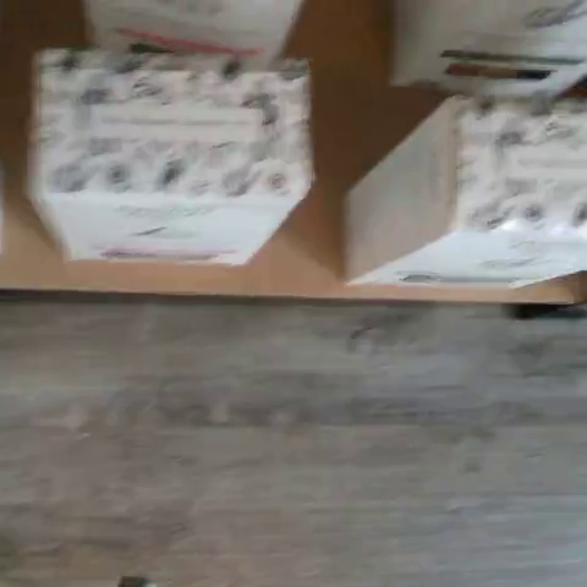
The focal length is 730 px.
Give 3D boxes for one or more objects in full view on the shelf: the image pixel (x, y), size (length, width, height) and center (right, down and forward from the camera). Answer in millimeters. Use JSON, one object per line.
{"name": "white patterned box", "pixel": [201, 159], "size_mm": [121, 72, 186], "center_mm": [-71, -61, 411]}

